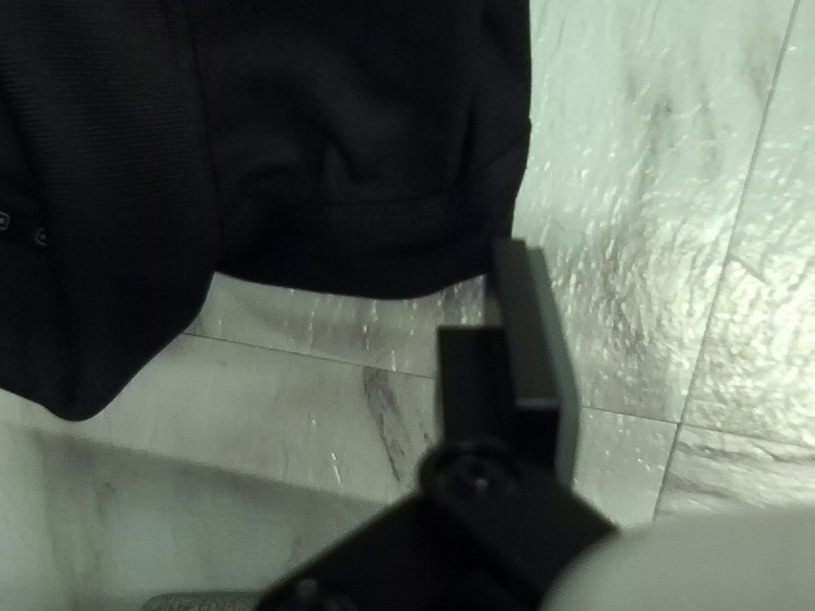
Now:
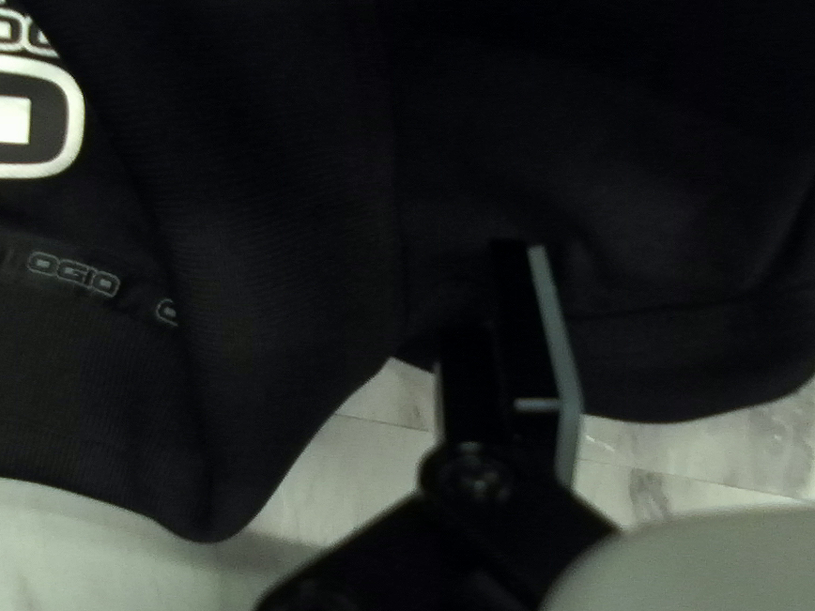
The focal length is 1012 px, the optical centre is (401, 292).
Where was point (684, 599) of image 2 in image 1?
on the gripper
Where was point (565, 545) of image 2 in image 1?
on the gripper
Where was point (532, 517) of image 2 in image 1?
on the gripper
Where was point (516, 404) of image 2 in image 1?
on the gripper
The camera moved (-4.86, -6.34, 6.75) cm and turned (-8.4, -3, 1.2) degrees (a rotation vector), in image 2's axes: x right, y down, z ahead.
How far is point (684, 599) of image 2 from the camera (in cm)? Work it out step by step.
Match in image 1: it moves with the camera, so can't triangulate
Depth ≈ 7.0 cm
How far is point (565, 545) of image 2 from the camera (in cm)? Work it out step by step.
Match in image 1: it moves with the camera, so can't triangulate
Depth ≈ 9.1 cm
